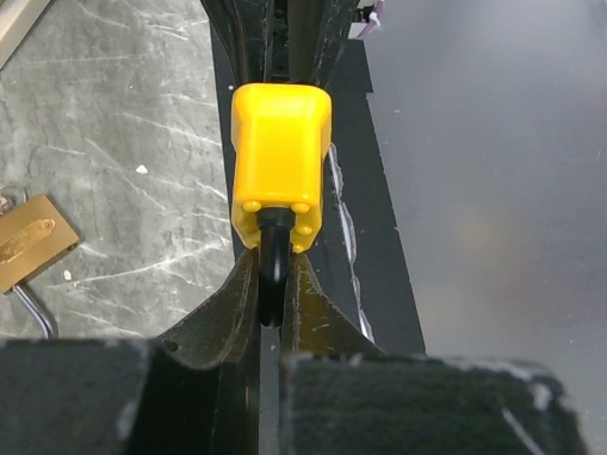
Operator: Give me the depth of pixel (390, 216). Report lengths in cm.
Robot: 44.7 cm.
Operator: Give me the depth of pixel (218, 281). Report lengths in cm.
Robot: 39.6 cm.
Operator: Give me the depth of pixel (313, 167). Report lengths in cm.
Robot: 12.0 cm.
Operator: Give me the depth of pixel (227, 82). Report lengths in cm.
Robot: 45.3 cm.
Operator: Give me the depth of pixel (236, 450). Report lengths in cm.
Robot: 6.7 cm.
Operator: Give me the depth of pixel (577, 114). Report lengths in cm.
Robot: 54.6 cm.
